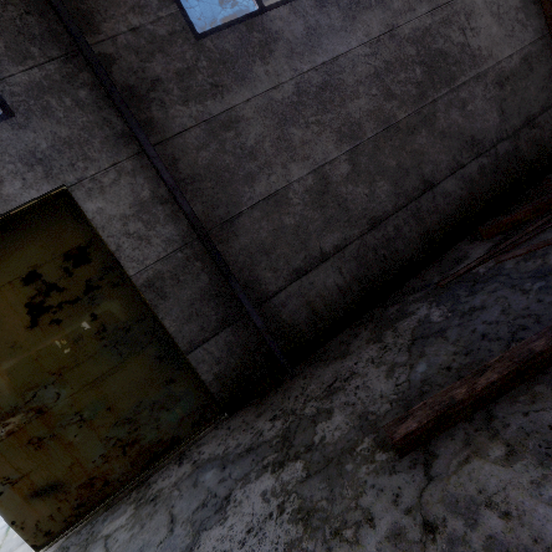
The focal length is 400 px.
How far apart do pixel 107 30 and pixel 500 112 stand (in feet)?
21.9

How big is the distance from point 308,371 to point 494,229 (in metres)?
3.96

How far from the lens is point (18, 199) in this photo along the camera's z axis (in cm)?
509

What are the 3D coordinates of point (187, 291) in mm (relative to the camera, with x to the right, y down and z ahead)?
(-1204, 197, 5776)

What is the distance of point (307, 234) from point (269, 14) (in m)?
3.27

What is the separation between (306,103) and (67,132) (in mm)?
3237

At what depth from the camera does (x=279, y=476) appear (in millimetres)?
4497

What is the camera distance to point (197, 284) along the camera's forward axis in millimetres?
5801

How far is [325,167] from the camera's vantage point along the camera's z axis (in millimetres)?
6131

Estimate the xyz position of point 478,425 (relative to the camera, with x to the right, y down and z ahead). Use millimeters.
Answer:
(1870, 1371, 3560)

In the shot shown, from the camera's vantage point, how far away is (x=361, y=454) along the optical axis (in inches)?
161

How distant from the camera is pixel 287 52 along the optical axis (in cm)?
575

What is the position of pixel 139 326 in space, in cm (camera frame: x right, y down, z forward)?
(-185, 68, 587)

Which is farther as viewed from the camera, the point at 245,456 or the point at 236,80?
the point at 236,80

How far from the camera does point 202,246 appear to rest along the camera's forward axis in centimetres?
575

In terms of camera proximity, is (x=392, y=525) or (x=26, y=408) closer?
(x=392, y=525)

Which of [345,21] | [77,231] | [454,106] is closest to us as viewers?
[77,231]

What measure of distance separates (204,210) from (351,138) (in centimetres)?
261

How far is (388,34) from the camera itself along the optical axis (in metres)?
6.17

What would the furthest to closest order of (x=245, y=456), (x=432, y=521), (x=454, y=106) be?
(x=454, y=106) > (x=245, y=456) > (x=432, y=521)

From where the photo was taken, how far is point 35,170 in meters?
5.10

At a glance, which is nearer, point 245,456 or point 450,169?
point 245,456

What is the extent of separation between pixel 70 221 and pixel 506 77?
7850mm
